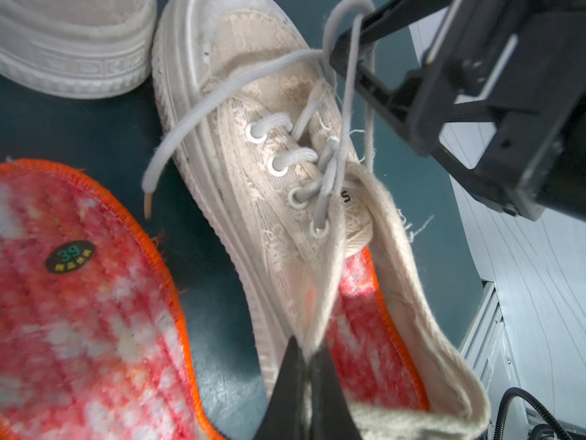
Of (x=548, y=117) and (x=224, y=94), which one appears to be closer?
(x=548, y=117)

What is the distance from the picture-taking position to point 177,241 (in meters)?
0.152

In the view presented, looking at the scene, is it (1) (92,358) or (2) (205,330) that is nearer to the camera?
(1) (92,358)

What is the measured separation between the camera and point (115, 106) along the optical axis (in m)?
0.140

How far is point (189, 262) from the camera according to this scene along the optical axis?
154 millimetres

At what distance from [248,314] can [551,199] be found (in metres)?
0.165

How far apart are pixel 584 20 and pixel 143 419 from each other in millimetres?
213

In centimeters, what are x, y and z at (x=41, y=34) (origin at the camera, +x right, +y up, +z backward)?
(-9.2, 6.4, -9.5)

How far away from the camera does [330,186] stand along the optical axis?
110mm

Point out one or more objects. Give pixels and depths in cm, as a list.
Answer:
- loose insole [65,305]: 11.5 cm
- shoe [262,152]: 11.9 cm

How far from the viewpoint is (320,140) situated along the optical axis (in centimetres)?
12.9

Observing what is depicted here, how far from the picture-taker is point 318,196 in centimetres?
11.3

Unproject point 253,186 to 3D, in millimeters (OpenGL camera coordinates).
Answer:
(-18, 15, -116)

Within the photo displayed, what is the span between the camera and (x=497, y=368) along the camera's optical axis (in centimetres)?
40.7

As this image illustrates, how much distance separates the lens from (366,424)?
8.5cm

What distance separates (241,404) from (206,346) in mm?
45

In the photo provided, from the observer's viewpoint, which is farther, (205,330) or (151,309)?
(205,330)
